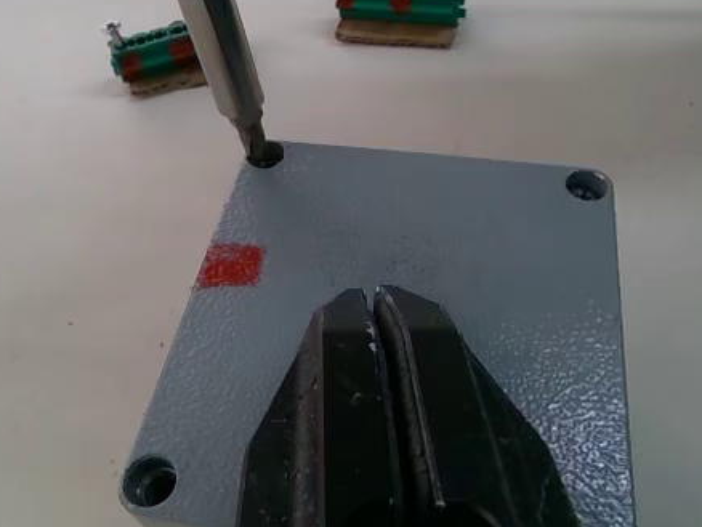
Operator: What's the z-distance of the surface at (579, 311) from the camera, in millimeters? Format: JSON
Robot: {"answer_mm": 104}
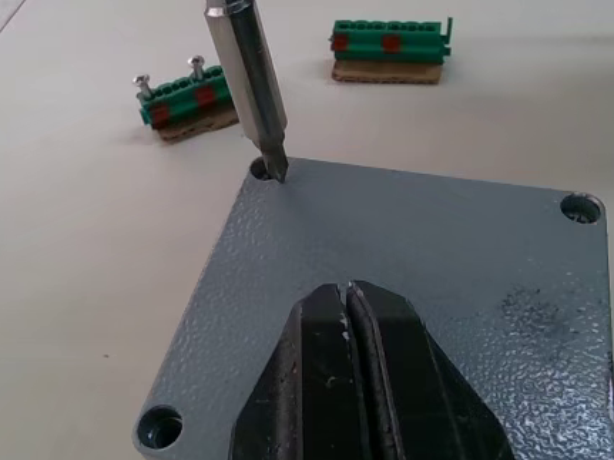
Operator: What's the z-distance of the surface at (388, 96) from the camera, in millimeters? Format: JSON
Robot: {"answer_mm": 240}
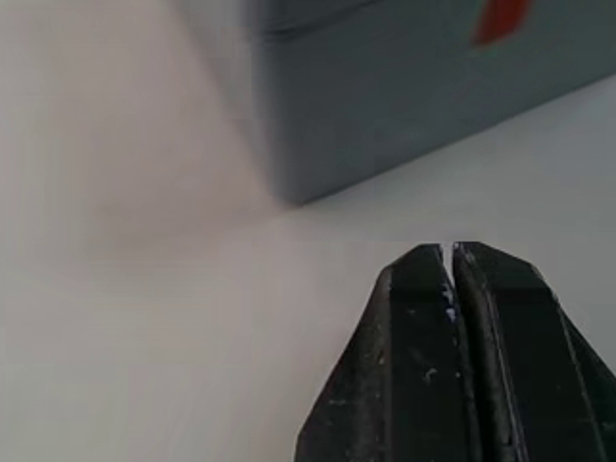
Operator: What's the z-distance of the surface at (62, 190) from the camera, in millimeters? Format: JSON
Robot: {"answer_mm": 132}
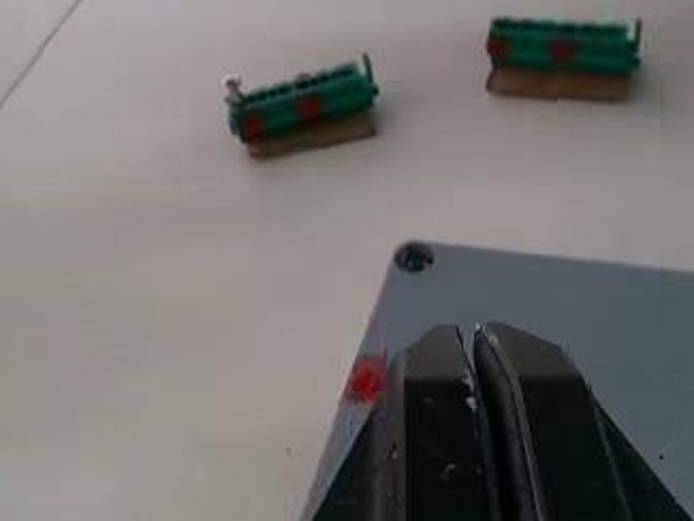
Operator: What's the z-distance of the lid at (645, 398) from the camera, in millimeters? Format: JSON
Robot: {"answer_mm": 132}
